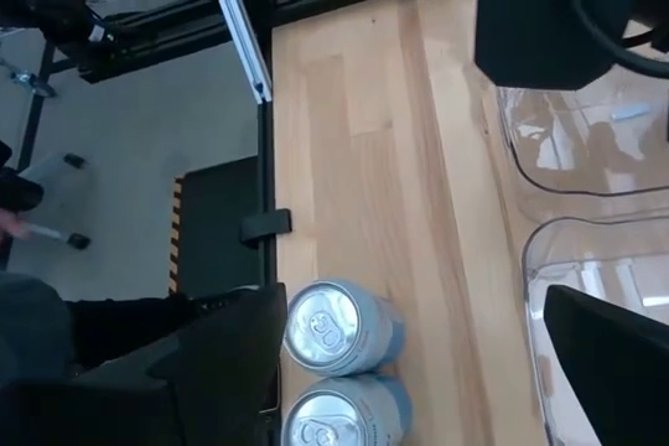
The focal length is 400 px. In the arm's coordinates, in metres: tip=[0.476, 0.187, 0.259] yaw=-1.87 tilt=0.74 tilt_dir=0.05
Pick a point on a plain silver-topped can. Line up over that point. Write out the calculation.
Plain silver-topped can: at (345, 326)
Going straight down, the gripper lands at: (482, 341)
Offset right in the picture ≈ -0.076 m
Offset up in the picture ≈ 0.004 m
Picture right, in the arm's axes = (cos(yaw), sin(yaw)) = (cos(-1.87), sin(-1.87)) = (-0.295, -0.956)
Picture up, in the arm's axes = (-sin(yaw), cos(yaw)) = (0.956, -0.295)
Move = offset right × picture right + offset up × picture up = -0.076 × (-0.295, -0.956) + 0.004 × (0.956, -0.295) = (0.026, 0.071) m
New position = tip + move = (0.476, 0.187) + (0.026, 0.071) = (0.502, 0.258) m
Distance to move = √(0.026² + 0.071²) = 0.076 m
Lined up to begin with (within 0.02 m)? 0.076 ≥ 0.02, so no
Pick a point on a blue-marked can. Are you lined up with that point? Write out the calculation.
Blue-marked can: at (353, 410)
Going straight down, the gripper lands at: (482, 341)
Offset right in the picture ≈ -0.069 m
Offset up in the picture ≈ -0.044 m
Picture right, in the arm's axes = (cos(yaw), sin(yaw)) = (cos(-1.87), sin(-1.87)) = (-0.295, -0.956)
Picture up, in the arm's axes = (-sin(yaw), cos(yaw)) = (0.956, -0.295)
Move = offset right × picture right + offset up × picture up = -0.069 × (-0.295, -0.956) + (-0.044) × (0.956, -0.295) = (-0.022, 0.079) m
New position = tip + move = (0.476, 0.187) + (-0.022, 0.079) = (0.454, 0.266) m
Distance to move = √((-0.022)² + 0.079²) = 0.082 m
Lined up (within 0.02 m)? 0.082 ≥ 0.02, so no
